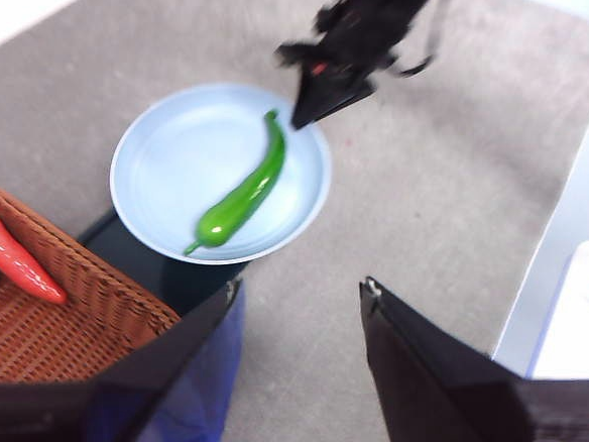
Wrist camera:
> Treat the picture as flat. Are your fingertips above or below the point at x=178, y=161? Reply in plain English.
In the picture, the fingertips are below the point at x=178, y=161.
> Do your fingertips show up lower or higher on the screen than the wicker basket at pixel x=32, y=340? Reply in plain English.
In the photo, the fingertips appear higher than the wicker basket at pixel x=32, y=340.
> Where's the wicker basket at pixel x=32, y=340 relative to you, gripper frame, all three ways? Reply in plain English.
24.8 cm left, 19.6 cm down and 23.5 cm forward to reach the wicker basket.
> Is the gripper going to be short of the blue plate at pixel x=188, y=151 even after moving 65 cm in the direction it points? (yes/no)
No
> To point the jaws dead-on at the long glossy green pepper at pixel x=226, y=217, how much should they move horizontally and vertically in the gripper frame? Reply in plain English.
The alignment correction needed for the long glossy green pepper at pixel x=226, y=217 in the tool frame is 7.8 cm left and 10.5 cm down.
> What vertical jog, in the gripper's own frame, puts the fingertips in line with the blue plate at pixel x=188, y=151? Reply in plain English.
For the arm to point straight at the blue plate at pixel x=188, y=151, its up/down shift in the gripper's frame is 5.7 cm down.
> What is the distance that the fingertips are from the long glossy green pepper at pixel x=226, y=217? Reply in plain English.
Around 33.6 cm to the long glossy green pepper at pixel x=226, y=217.
